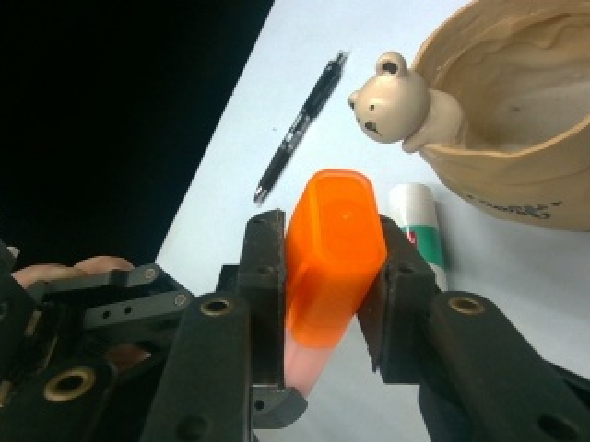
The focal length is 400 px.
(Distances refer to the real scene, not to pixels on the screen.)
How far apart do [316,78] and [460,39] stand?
0.715ft

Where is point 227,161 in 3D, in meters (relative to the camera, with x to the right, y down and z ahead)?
(-0.075, -0.067, 0.445)

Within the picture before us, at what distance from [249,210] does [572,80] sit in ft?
0.85

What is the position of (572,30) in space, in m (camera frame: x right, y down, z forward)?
(0.100, -0.069, 0.146)

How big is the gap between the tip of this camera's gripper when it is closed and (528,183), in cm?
7.5

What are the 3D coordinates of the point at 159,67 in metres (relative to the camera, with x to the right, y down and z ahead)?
(-0.344, -0.391, 1.002)

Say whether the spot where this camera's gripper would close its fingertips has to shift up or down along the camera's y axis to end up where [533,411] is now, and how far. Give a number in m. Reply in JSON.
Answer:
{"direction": "down", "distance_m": 0.017}

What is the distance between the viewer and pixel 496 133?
0.663 ft

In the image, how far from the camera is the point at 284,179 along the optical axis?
1.137ft

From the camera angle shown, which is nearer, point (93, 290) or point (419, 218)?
point (93, 290)

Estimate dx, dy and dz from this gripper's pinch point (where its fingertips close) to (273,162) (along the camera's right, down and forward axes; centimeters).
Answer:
(-2.4, -5.7, 23.8)

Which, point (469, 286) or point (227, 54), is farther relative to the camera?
point (227, 54)

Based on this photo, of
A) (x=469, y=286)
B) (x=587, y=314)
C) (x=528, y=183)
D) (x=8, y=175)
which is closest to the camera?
(x=528, y=183)

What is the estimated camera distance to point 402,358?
0.263 ft

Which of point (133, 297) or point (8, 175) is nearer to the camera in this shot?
point (133, 297)

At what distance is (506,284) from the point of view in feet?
0.60

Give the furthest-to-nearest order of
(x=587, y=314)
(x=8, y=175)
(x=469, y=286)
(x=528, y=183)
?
(x=8, y=175), (x=469, y=286), (x=587, y=314), (x=528, y=183)

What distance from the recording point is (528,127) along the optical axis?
7.71 inches

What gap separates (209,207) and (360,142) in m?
0.21

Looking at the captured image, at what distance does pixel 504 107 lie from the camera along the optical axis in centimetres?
19.7

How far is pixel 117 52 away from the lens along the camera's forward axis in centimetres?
94.8

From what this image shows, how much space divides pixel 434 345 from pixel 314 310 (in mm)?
29

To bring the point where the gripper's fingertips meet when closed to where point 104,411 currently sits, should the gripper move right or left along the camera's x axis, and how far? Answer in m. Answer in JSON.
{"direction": "left", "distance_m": 0.030}

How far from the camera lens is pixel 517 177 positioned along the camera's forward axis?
5.13 inches

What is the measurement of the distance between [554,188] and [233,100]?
0.41 m

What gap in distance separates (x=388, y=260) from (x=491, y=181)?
0.08m

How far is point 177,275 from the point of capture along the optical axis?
443mm
